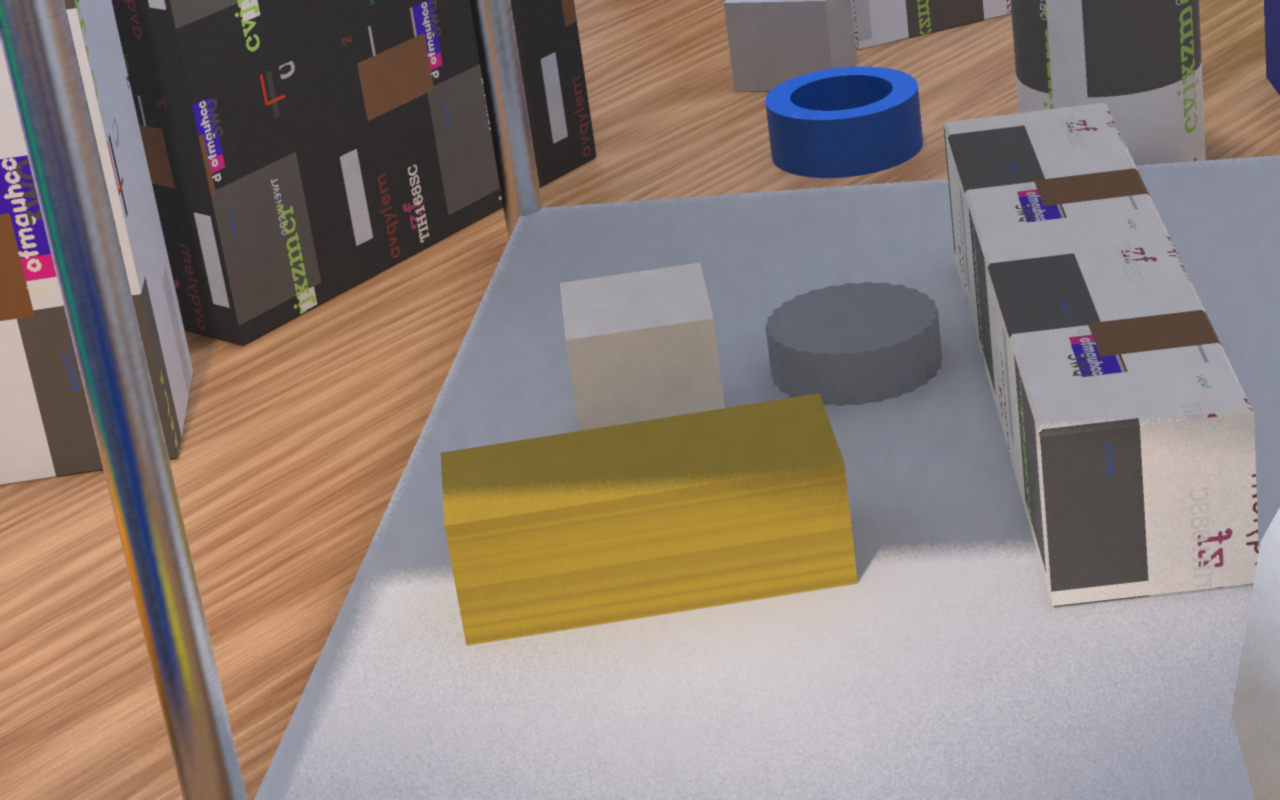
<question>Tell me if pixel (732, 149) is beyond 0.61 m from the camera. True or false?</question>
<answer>true</answer>
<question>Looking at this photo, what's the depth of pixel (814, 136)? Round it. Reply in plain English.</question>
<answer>The scene depth at pixel (814, 136) is 0.82 m.</answer>
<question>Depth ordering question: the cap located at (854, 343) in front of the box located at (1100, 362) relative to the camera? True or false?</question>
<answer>false</answer>
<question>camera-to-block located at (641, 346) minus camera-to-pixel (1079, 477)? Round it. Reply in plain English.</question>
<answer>Along the depth axis, the block located at (641, 346) lies beyond pixel (1079, 477) by 0.08 m.</answer>
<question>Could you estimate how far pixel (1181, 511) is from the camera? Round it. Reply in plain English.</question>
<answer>The scene depth at pixel (1181, 511) is 0.54 m.</answer>
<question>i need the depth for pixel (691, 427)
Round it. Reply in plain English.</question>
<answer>The image puts pixel (691, 427) at a depth of 0.58 m.</answer>
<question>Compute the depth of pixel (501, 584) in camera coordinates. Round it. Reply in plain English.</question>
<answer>Pixel (501, 584) is at a depth of 0.56 m.</answer>
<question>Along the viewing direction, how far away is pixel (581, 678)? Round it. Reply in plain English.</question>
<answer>Along the camera's viewing axis, pixel (581, 678) is 0.55 m out.</answer>
